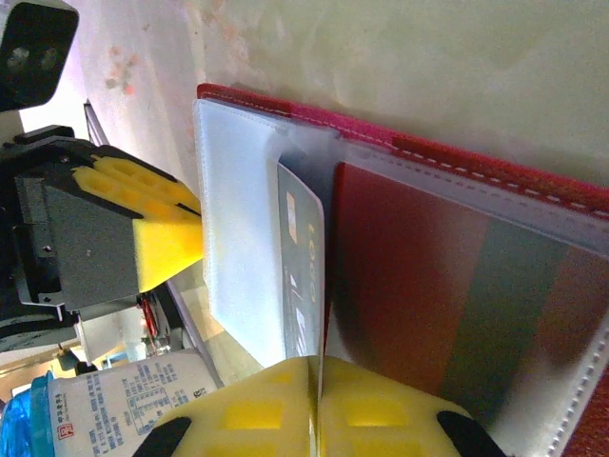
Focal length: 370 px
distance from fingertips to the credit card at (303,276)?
0.025 m.
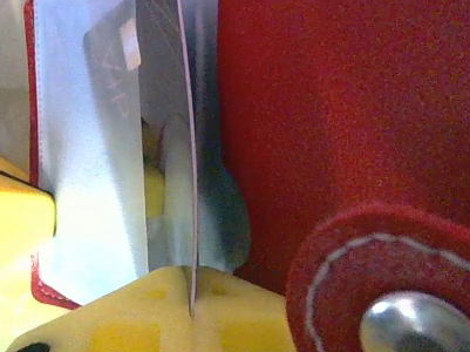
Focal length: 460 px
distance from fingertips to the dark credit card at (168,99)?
0.040 m.
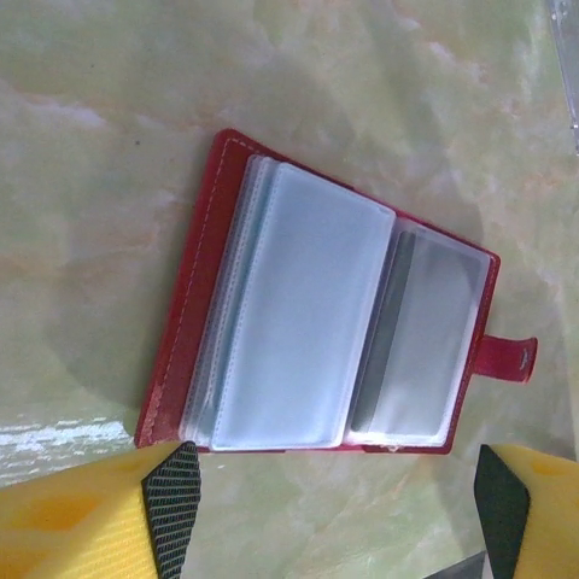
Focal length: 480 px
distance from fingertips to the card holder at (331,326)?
0.079 m.
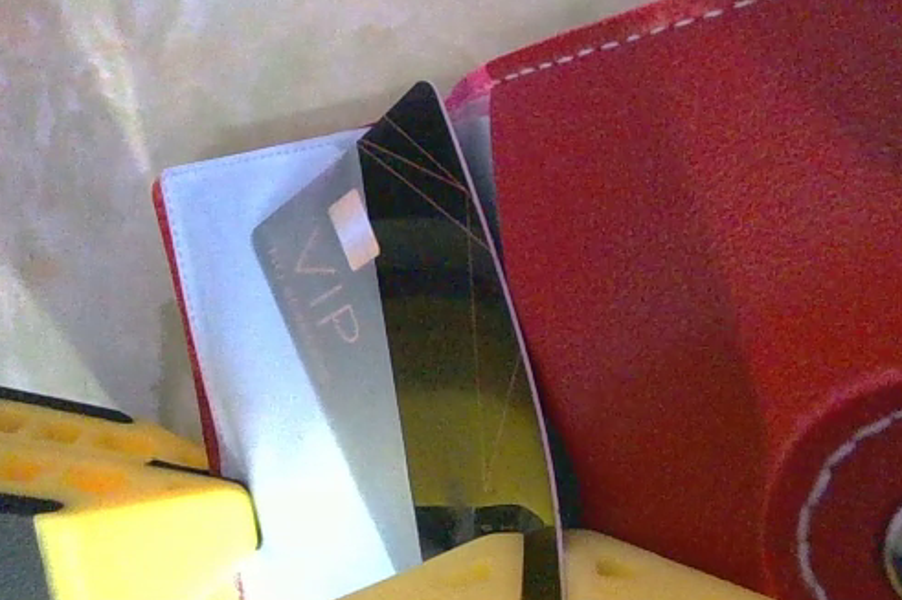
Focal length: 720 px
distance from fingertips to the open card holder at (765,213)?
0.053 m.
